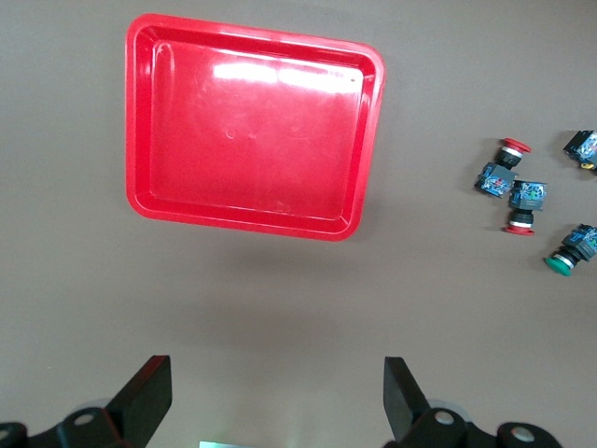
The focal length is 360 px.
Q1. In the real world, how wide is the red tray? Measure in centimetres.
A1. approximately 33.2 centimetres

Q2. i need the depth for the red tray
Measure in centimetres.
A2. approximately 48.7 centimetres

